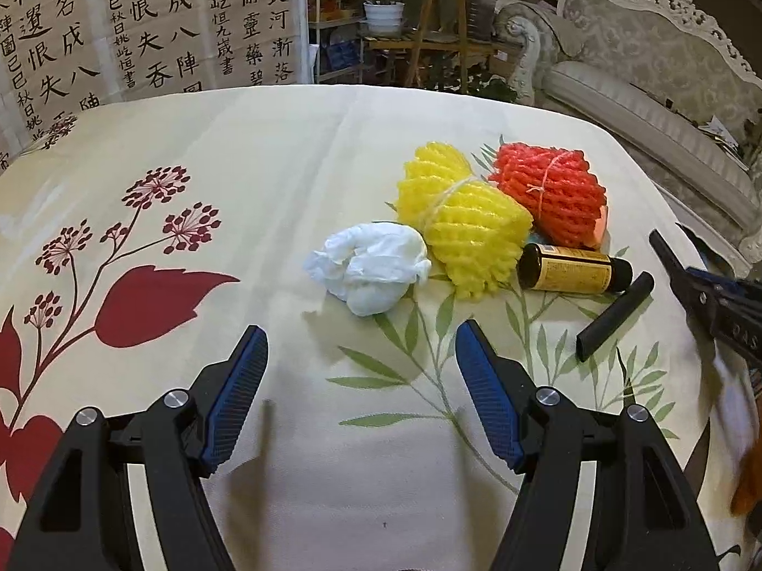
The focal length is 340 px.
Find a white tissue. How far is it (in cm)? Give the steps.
Position in the image: (370, 266)
Edges: (333, 295), (413, 228)
Apparent size = √((413 − 333)² + (295 − 228)²) = 104 px
Real size ≈ 4.4 cm
Depth = focal length × real size ÷ apparent size = 340 × 4.4 ÷ 104 = 14.4 cm
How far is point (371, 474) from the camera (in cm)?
10.4
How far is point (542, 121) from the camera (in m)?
0.32
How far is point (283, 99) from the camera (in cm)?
32.3
